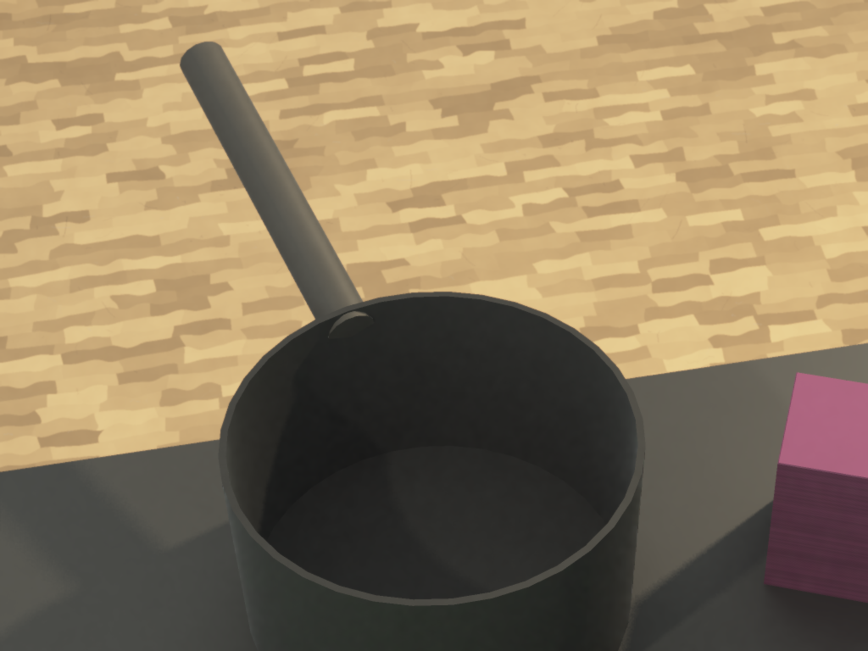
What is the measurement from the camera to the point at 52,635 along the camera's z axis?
923 mm

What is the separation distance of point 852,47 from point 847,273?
0.389 m

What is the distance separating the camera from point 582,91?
2485 millimetres

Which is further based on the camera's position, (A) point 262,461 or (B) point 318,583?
(A) point 262,461

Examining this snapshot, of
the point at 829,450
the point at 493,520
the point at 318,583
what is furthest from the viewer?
the point at 493,520

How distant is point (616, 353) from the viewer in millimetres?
2182

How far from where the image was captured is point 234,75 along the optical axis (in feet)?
3.294

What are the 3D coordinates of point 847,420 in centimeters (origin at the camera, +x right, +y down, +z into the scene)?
(16.9, 3.9, 89.2)

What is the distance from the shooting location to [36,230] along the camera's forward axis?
2344 millimetres

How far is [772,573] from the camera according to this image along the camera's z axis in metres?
0.924

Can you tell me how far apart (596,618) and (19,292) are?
1504 mm

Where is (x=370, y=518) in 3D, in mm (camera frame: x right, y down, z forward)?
(-28, 85, 959)

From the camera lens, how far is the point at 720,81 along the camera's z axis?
2491 millimetres

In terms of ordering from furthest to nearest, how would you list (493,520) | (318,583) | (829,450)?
1. (493,520)
2. (829,450)
3. (318,583)

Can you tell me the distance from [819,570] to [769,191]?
4.824 ft

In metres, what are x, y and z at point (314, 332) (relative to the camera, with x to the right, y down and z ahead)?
(-0.050, 0.003, 0.919)

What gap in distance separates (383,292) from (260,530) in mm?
1322

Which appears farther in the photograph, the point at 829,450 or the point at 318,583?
the point at 829,450

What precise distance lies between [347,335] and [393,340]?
0.023 meters

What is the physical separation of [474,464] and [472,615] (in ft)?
0.562

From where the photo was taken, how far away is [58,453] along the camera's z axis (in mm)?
2108

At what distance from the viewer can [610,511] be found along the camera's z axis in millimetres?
941

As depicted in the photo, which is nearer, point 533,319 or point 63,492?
point 533,319
